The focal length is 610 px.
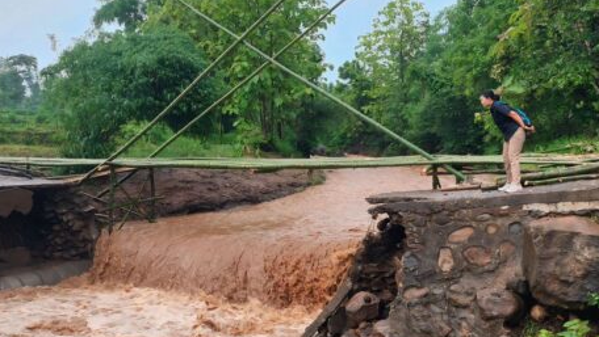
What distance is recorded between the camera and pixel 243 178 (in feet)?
53.6

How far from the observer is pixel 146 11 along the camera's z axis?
90.1ft

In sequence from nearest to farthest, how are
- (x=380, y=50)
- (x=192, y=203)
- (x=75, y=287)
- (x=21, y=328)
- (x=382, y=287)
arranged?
1. (x=382, y=287)
2. (x=21, y=328)
3. (x=75, y=287)
4. (x=192, y=203)
5. (x=380, y=50)

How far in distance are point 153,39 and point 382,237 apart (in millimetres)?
12353

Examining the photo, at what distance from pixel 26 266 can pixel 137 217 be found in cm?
248

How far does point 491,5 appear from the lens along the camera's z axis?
19.5 meters

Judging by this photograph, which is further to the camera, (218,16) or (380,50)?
(380,50)

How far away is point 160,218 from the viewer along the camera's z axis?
14.0m

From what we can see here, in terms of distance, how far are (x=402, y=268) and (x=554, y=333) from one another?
53.2 inches

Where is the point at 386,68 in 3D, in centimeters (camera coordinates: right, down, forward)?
(505, -576, 3548)

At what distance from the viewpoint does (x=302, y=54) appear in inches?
832

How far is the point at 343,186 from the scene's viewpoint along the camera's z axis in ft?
59.8

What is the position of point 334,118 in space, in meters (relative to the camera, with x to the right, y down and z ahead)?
(1.41, -2.02, 24.85)

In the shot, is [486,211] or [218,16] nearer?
[486,211]

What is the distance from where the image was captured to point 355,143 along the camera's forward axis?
3564 centimetres

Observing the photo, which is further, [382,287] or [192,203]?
[192,203]

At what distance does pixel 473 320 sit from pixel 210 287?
6258 mm

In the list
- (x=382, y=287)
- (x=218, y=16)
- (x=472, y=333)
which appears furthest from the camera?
(x=218, y=16)

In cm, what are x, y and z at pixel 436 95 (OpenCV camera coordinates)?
(550, -294, 2458)

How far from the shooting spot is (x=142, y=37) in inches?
668

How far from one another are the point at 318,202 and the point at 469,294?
34.6 ft

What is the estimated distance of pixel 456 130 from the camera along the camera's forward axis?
24.1 metres

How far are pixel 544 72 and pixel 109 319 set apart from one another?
10.2 metres
